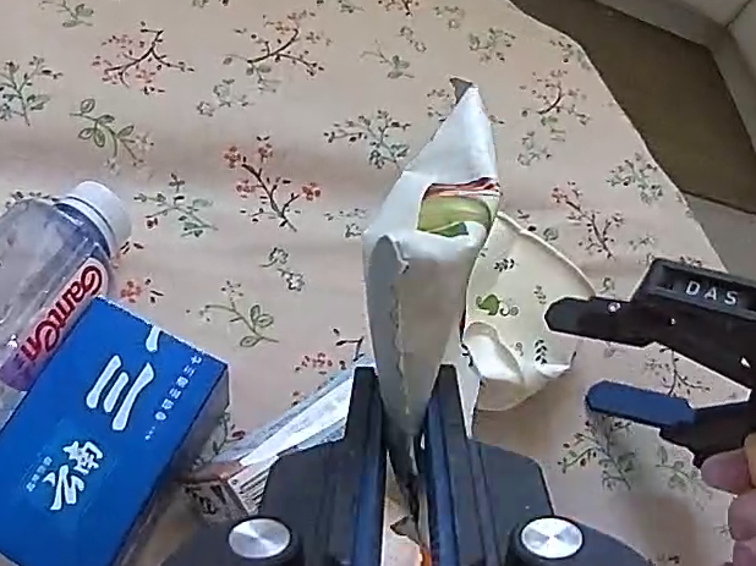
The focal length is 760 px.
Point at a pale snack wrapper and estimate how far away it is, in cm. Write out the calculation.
Pixel: (426, 257)
Edges: (362, 244), (473, 272)
Span in the image = √((473 - 362)² + (272 - 244)²) = 114 px
Real span ≈ 1.6 cm
Distance from the camera = focal length · real span / span in the image = 760 · 1.6 / 114 = 10.7 cm
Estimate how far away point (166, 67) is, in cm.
39.9
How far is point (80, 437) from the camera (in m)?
0.229
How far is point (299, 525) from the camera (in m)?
0.081
